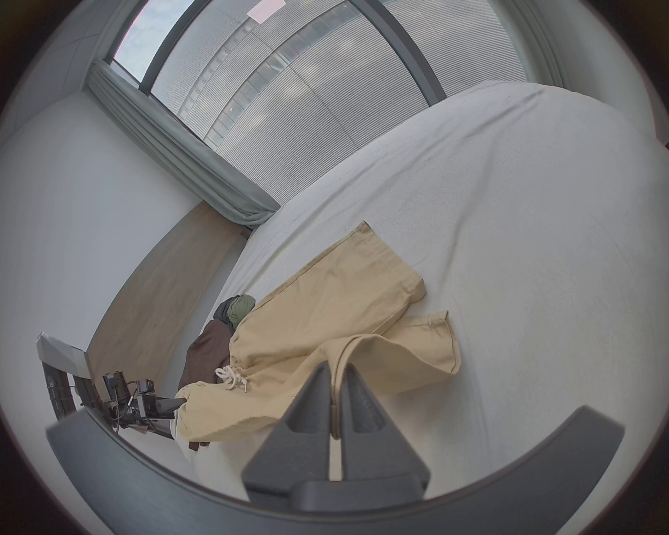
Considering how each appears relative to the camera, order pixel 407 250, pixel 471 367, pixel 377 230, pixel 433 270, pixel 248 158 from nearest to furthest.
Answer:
1. pixel 471 367
2. pixel 433 270
3. pixel 407 250
4. pixel 377 230
5. pixel 248 158

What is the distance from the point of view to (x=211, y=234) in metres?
1.091

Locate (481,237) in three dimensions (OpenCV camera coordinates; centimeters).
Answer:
(19.5, -4.0, 19.8)

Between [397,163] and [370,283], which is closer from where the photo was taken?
[370,283]

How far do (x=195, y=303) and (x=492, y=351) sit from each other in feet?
3.881

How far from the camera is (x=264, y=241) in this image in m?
0.918

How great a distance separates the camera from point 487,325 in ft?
0.472

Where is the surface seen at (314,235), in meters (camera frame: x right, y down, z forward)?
(-0.059, -0.096, 0.536)

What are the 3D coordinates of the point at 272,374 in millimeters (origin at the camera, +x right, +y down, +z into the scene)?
(-101, 175, 261)

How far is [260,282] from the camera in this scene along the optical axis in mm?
608

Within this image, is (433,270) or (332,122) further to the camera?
(332,122)

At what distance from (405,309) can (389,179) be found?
0.385 metres

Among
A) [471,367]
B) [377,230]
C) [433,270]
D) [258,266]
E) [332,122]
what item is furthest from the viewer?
[332,122]

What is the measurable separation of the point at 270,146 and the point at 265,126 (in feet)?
0.473

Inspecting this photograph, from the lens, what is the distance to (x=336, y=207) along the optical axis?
0.565 m

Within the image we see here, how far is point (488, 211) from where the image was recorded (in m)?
0.207

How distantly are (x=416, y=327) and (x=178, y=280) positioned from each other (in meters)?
1.154

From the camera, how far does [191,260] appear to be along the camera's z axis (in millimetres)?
921

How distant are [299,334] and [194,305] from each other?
3.036 feet

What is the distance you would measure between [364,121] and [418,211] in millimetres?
1029

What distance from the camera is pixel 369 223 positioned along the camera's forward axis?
15.28 inches

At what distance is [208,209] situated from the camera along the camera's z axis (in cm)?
113.1
